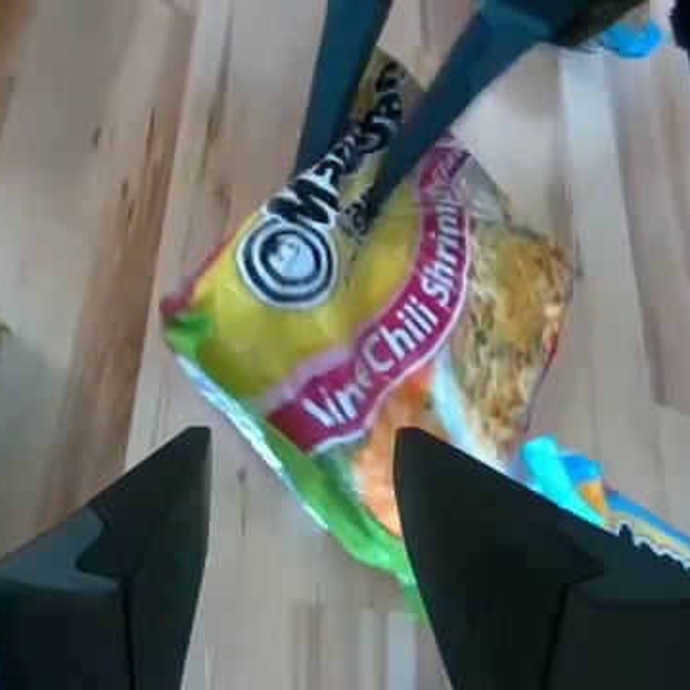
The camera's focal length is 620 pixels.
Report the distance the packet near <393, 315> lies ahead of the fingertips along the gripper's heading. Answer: approx. 52 millimetres
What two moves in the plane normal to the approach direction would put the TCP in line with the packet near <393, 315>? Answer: right 24 millimetres, up 11 millimetres
